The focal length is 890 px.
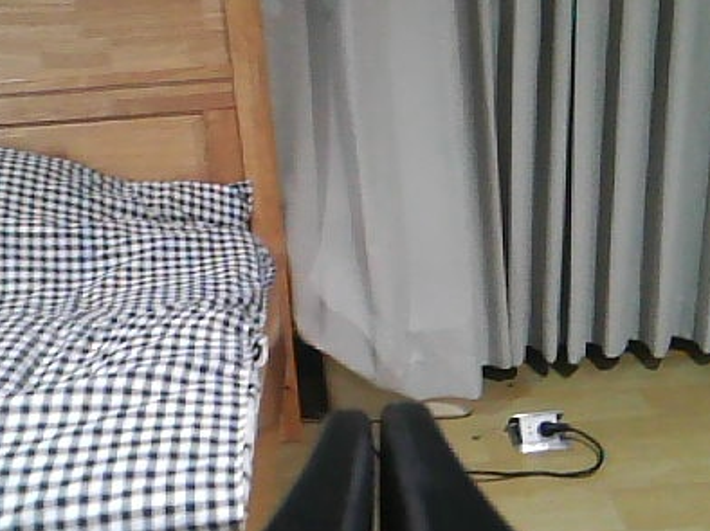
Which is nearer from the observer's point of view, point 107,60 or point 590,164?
point 107,60

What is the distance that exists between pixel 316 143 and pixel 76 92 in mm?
481

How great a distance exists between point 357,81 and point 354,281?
416 mm

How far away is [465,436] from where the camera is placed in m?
1.95

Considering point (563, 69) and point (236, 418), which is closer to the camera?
point (236, 418)

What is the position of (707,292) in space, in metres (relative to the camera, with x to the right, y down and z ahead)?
(0.840, 0.064, 2.131)

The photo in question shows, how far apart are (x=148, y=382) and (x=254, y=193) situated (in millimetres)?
787

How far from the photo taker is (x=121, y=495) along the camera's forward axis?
89.5 cm

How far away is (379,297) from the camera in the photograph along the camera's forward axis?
1875mm

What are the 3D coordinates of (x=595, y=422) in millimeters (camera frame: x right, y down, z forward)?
(528, 344, 1968)

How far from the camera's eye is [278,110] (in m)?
1.84

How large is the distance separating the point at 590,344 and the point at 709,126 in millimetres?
606

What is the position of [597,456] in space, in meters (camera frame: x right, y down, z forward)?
(0.498, 0.392, 1.845)

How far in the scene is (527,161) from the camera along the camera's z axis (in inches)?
78.20

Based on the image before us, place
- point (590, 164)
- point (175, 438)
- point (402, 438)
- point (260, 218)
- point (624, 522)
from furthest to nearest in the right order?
point (590, 164)
point (260, 218)
point (624, 522)
point (175, 438)
point (402, 438)

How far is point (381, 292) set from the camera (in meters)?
1.87

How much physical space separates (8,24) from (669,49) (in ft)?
4.41

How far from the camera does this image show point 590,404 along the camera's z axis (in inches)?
80.20

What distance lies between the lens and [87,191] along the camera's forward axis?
1.65 metres

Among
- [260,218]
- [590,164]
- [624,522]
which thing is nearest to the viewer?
[624,522]

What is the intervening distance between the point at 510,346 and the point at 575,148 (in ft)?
1.62

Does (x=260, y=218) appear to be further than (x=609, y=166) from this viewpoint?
No

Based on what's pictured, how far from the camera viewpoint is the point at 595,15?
6.179 feet
